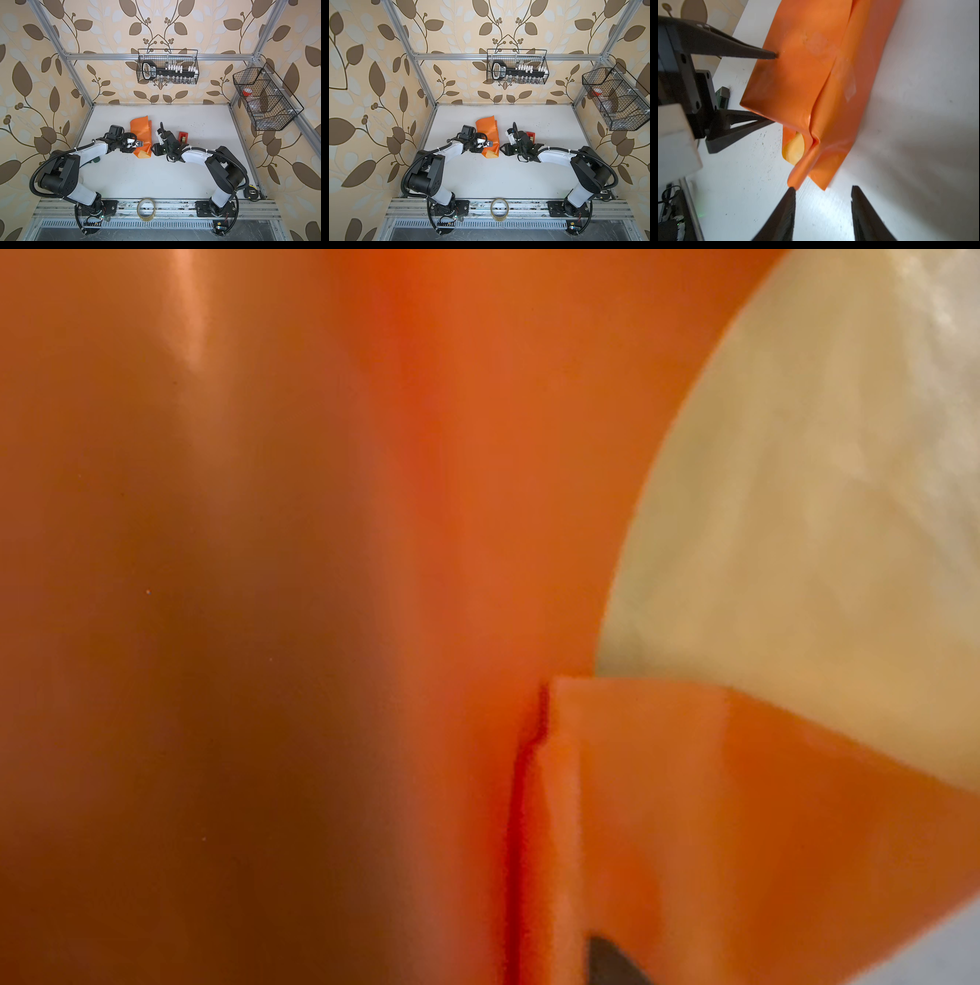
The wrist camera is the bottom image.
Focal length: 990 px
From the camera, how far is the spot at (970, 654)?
The camera is 126 mm from the spot at (970, 654).
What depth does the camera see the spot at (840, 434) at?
Approximately 122 mm.
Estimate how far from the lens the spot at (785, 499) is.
It's roughly 123 mm from the lens.
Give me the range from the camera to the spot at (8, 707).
75 mm or so.
